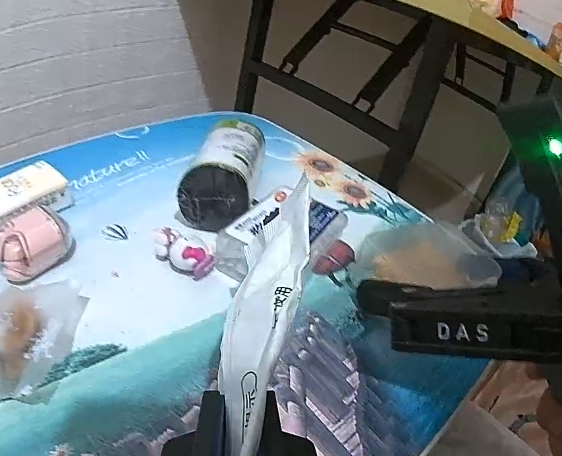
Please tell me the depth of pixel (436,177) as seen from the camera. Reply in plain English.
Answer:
Pixel (436,177) appears at a camera distance of 1623 millimeters.
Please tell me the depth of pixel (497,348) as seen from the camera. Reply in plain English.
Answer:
Pixel (497,348) appears at a camera distance of 132 millimeters.
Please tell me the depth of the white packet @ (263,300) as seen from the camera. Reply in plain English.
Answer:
The white packet @ (263,300) appears at a camera distance of 117 millimeters.
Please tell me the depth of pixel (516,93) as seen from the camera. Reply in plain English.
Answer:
Pixel (516,93) appears at a camera distance of 1141 millimeters.
